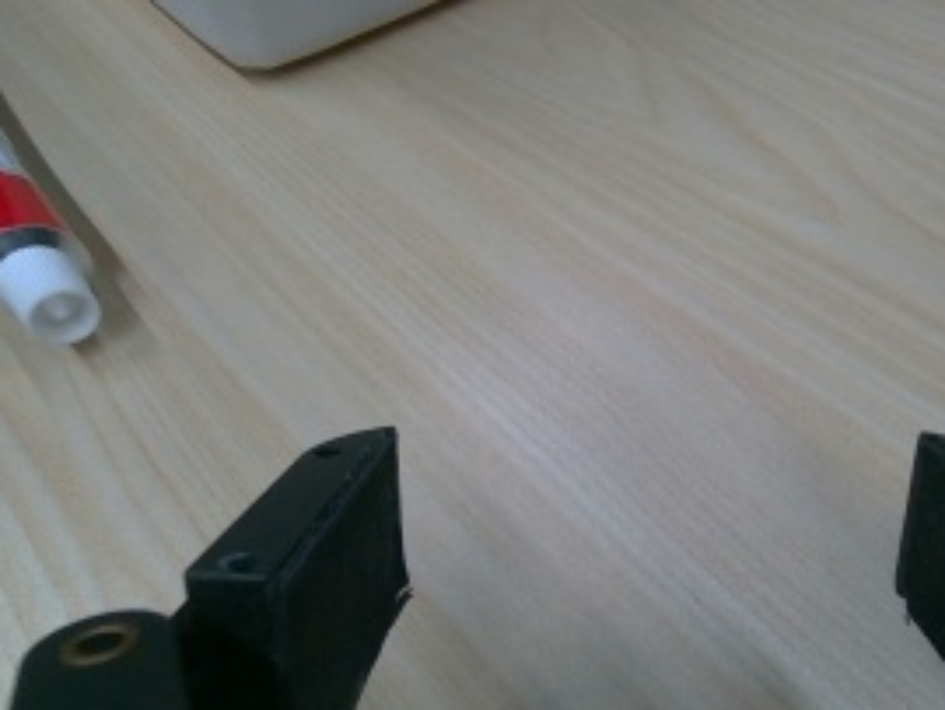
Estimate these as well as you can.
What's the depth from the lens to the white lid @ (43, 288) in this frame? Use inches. About 5.8 inches.
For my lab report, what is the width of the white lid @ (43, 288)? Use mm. 13 millimeters, roughly.
